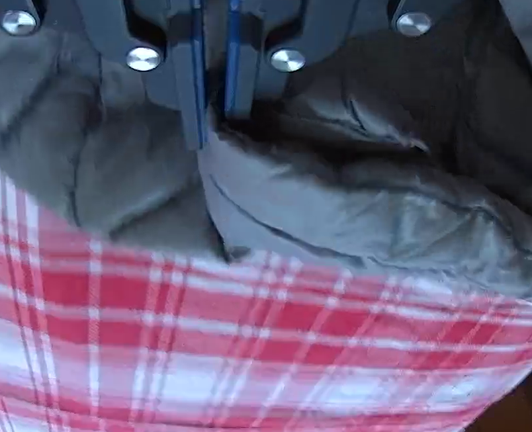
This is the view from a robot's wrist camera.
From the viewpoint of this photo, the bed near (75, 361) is 28.3 cm away.
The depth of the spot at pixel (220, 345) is 29.4 cm.
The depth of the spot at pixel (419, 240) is 12.8 cm.
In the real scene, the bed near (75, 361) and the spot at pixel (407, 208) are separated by 27.9 cm, point to point.
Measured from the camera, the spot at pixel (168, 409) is 34.1 cm away.
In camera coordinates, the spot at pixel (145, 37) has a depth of 6.9 cm.
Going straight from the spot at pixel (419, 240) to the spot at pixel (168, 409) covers 30.9 cm.
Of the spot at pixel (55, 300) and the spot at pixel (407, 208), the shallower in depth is the spot at pixel (407, 208).
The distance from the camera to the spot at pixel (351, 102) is 11.3 cm.
